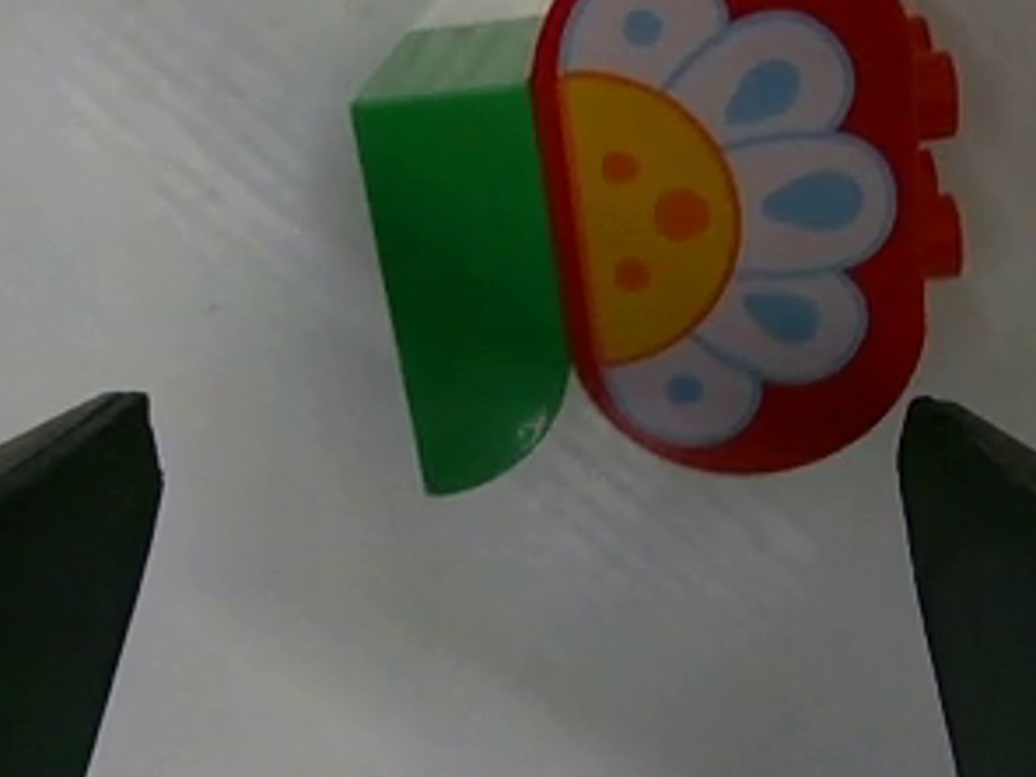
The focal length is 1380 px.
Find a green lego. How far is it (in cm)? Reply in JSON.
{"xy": [442, 120], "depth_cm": 14.0}
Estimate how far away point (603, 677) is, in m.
0.20
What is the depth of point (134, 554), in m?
0.14
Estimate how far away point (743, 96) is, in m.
0.14
